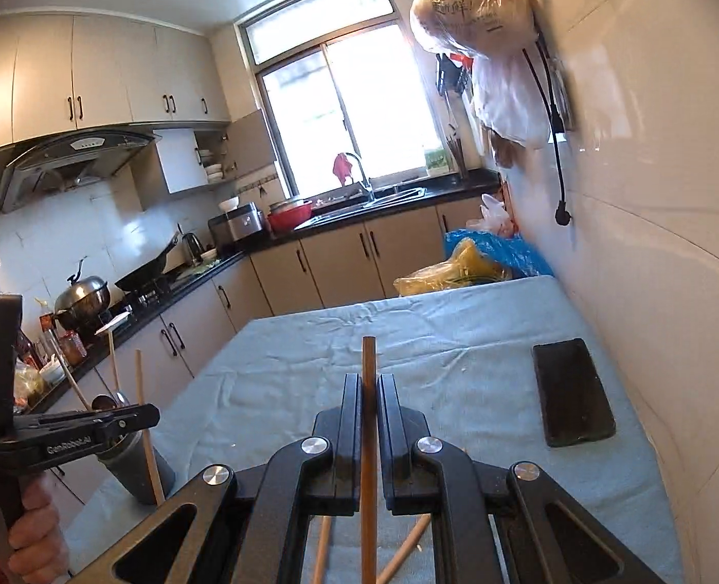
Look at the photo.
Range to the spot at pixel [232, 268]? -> The photo places the spot at pixel [232, 268] at a depth of 1.62 m.
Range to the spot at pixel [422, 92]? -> The photo places the spot at pixel [422, 92] at a depth of 1.73 m.
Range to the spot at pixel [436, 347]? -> The photo places the spot at pixel [436, 347] at a depth of 0.45 m.
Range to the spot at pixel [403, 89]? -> The photo places the spot at pixel [403, 89] at a depth of 1.75 m.
